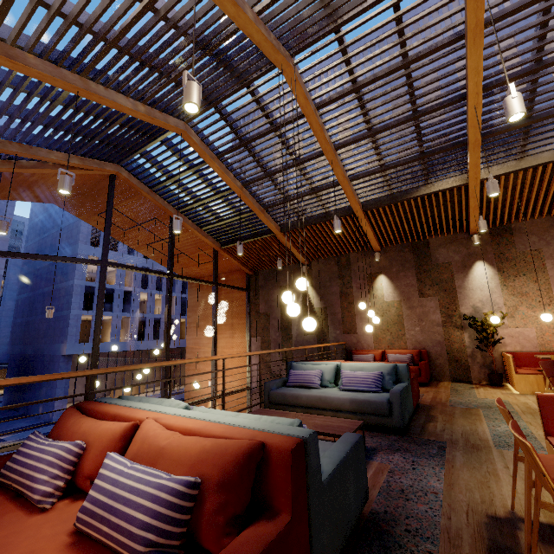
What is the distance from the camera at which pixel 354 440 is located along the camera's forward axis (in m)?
2.20

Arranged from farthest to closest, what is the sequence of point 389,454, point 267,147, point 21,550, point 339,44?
point 267,147 > point 339,44 > point 389,454 > point 21,550

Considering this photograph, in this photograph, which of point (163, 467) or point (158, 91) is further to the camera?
point (158, 91)

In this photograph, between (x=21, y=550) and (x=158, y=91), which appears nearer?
(x=21, y=550)

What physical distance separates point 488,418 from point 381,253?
576 cm

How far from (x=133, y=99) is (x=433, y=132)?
19.3ft

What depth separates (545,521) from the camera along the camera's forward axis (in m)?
2.06

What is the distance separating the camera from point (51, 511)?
1.62 m

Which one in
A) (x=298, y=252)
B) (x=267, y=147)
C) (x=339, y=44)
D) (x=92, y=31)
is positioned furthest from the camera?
(x=298, y=252)

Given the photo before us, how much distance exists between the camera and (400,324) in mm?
8672

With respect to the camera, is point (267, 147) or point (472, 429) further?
point (267, 147)

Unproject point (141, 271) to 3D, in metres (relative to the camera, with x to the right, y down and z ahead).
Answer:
(-3.86, -0.16, 7.90)

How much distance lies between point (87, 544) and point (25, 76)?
598 centimetres

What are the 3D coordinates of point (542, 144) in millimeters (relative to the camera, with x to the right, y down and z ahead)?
(5388, -2681, 5625)

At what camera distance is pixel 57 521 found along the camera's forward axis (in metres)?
1.52

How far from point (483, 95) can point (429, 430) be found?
5.80m

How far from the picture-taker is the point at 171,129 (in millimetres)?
5961

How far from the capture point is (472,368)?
24.8ft

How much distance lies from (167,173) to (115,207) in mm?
3140

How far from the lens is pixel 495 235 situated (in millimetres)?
7738

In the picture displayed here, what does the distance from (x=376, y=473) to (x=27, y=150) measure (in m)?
8.40

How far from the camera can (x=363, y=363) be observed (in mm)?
5137

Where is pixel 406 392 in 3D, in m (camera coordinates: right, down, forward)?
(1.99, 1.78, 4.27)
